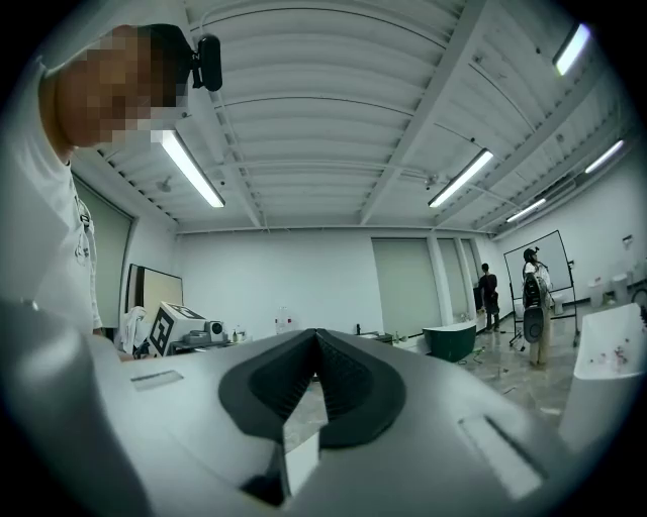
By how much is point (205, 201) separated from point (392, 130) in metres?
2.976

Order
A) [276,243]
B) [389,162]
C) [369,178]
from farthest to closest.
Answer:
[276,243], [369,178], [389,162]

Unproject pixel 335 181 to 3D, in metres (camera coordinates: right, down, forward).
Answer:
(0.200, -1.090, 2.118)

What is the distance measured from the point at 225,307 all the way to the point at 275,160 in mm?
2584

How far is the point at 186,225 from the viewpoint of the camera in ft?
8.904

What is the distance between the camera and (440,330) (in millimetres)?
2139

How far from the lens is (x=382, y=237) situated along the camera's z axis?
3.243 meters

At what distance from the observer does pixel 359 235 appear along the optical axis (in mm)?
3121

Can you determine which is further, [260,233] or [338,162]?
[260,233]

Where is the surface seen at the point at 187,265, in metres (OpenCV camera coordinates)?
(-2.854, 0.210, 2.650)

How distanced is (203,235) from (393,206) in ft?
13.241

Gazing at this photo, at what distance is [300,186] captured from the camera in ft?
7.118

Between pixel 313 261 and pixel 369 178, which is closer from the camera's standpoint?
pixel 369 178

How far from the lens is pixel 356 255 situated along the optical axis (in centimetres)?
297.2

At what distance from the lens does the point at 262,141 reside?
1.401 metres

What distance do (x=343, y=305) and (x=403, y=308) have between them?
4.547 feet

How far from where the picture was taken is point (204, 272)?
264.5cm

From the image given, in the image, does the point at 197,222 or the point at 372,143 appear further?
the point at 197,222

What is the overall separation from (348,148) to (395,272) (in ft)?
8.519

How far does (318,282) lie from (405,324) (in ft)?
6.734

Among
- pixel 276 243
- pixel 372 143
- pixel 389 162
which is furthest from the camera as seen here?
pixel 276 243

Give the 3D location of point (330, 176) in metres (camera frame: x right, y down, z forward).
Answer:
(0.120, -1.112, 2.008)

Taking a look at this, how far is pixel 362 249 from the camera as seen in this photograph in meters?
3.027
